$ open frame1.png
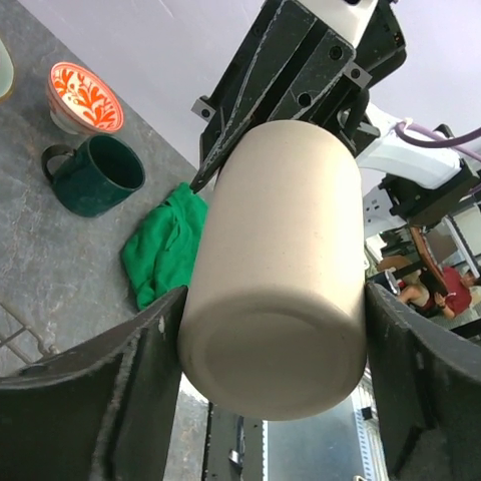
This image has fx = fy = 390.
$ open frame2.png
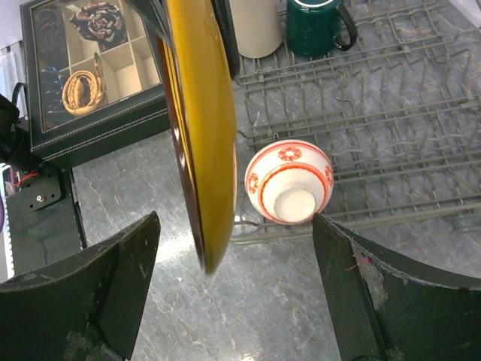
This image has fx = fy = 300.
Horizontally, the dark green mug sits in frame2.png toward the right.
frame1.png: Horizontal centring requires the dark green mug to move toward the right.
